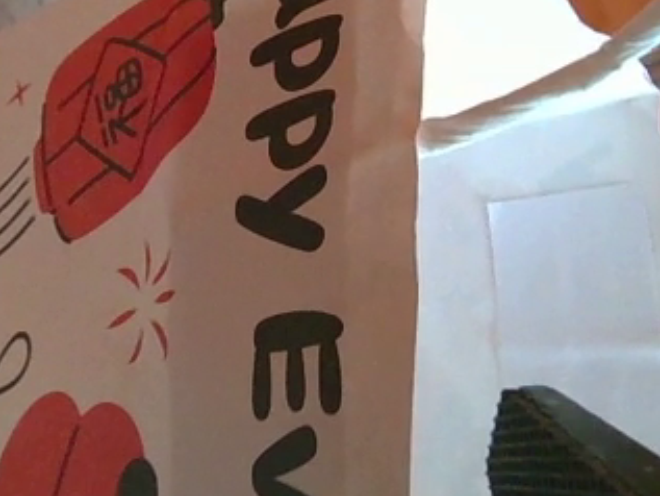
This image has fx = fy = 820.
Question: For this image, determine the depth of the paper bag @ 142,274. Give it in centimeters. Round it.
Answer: 14 cm

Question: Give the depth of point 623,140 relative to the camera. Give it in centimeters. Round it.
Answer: 20 cm

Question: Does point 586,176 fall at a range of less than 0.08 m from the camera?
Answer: no

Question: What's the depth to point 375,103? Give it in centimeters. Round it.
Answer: 11 cm

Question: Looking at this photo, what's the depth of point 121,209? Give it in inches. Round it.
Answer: 6 in

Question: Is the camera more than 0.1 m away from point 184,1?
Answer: yes

